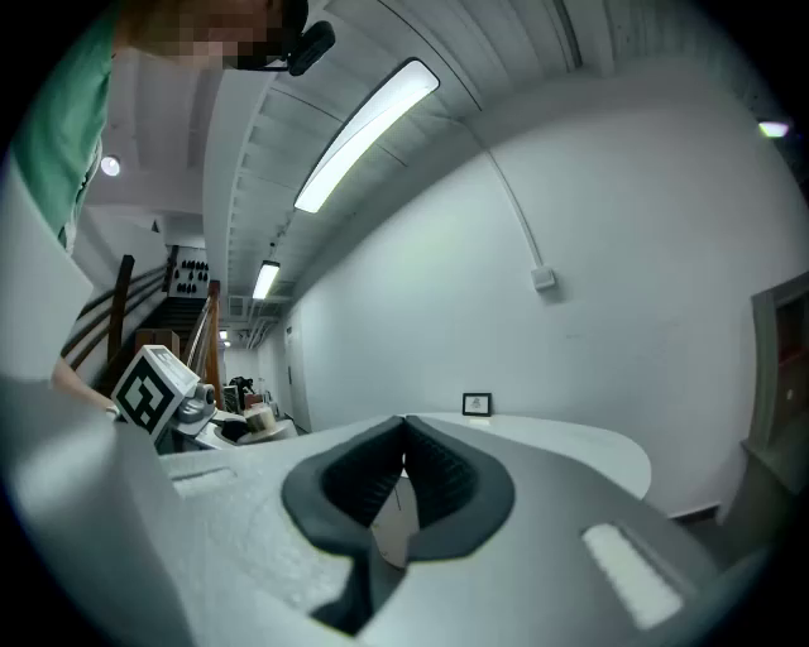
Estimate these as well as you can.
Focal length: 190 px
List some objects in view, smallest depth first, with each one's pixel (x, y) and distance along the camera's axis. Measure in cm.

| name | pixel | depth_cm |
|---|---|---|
| small black picture frame | [479, 405] | 86.7 |
| long ceiling light | [268, 272] | 185.7 |

